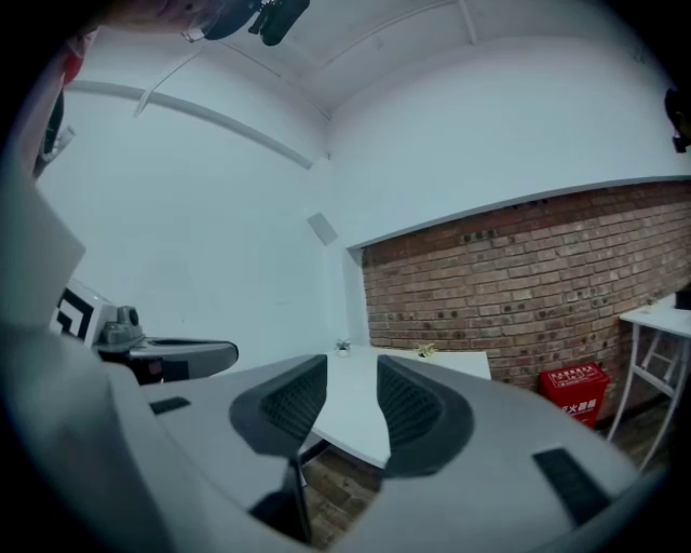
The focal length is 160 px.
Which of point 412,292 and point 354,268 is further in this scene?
point 354,268

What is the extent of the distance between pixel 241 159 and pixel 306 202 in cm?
50.1

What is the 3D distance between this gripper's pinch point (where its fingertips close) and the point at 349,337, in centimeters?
94.0

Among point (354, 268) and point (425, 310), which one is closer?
point (425, 310)

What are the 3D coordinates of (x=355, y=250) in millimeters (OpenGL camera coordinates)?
(34, 184, -1172)

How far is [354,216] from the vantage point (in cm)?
105.2

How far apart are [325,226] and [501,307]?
1.114 metres

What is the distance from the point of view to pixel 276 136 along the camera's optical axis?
0.868 meters

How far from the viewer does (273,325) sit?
75.7 centimetres

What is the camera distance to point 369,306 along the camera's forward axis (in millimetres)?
1128

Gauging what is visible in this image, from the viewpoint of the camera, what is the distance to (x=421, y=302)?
2.991ft

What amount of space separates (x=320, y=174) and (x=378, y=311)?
1.060 meters

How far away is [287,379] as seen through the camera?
61 millimetres

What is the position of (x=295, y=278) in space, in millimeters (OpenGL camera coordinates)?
(-323, -16, -913)

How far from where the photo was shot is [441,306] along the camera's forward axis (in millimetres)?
840

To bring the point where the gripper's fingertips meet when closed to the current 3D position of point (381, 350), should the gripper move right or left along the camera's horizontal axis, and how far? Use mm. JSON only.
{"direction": "right", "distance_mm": 170}

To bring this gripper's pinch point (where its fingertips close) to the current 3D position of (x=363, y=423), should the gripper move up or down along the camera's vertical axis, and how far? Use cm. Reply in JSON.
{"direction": "down", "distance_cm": 29.2}

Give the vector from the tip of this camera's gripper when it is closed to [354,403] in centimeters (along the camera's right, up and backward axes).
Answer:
(1.7, -30.6, -28.2)

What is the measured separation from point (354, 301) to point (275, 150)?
119.8 centimetres

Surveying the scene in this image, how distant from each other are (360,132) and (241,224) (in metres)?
1.155

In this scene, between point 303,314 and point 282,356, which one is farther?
point 303,314

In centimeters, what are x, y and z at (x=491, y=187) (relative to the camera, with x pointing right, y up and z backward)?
(66.9, 41.9, -57.5)

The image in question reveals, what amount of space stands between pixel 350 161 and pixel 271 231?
2.670 feet

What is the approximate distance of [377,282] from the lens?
1103 mm

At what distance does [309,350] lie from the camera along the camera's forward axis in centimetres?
88.4
